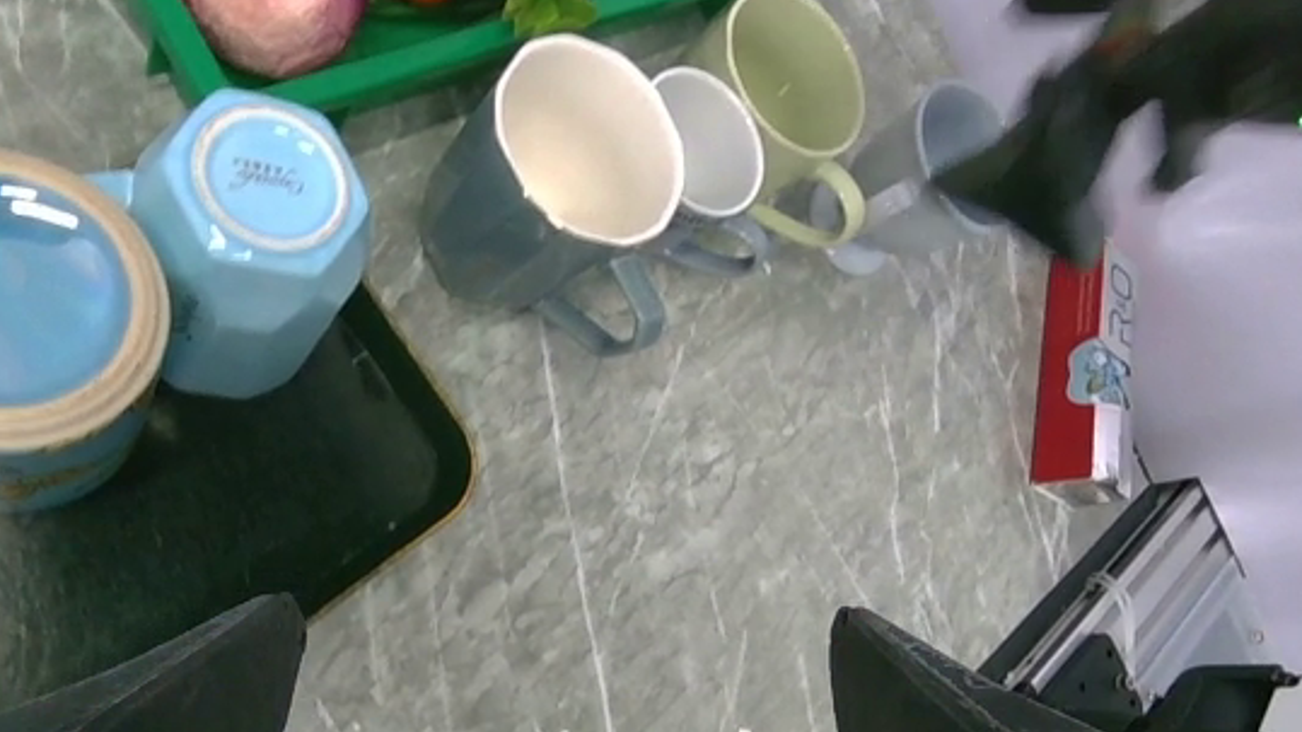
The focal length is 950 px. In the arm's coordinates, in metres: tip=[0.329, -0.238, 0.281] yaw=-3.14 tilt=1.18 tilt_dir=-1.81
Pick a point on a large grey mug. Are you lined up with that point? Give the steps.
Large grey mug: at (554, 167)
Where the gripper would land if lowered vertically: (249, 683)
Gap right in the image ≈ 0.076 m
Gap up in the image ≈ 0.197 m
Image right, in the arm's axes = (cos(yaw), sin(yaw)) = (cos(-3.14), sin(-3.14)) = (-1.000, -0.002)
Image up, in the arm's axes = (-sin(yaw), cos(yaw)) = (0.002, -1.000)
Move = gap right × image right + gap up × image up = 0.076 × (-1.000, -0.002) + 0.197 × (0.002, -1.000) = (-0.076, -0.197) m
Goal = tip + move = (0.329, -0.238) + (-0.076, -0.197) = (0.253, -0.435) m
Length of the move = √((-0.076)² + (-0.197)²) = 0.211 m
Lined up (within 0.02 m)? 0.211 ≥ 0.02, so no
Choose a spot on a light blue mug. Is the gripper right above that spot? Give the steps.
Light blue mug: at (264, 204)
Where the gripper would land if lowered vertically: (249, 683)
Gap right in the image ≈ -0.030 m
Gap up in the image ≈ 0.140 m
Image right, in the arm's axes = (cos(yaw), sin(yaw)) = (cos(-3.14), sin(-3.14)) = (-1.000, -0.002)
Image up, in the arm's axes = (-sin(yaw), cos(yaw)) = (0.002, -1.000)
Move = gap right × image right + gap up × image up = -0.030 × (-1.000, -0.002) + 0.140 × (0.002, -1.000) = (0.030, -0.140) m
Goal = tip + move = (0.329, -0.238) + (0.030, -0.140) = (0.359, -0.378) m
Length of the move = √(0.030² + (-0.140)²) = 0.143 m
Lined up (within 0.02 m)? 0.143 ≥ 0.02, so no
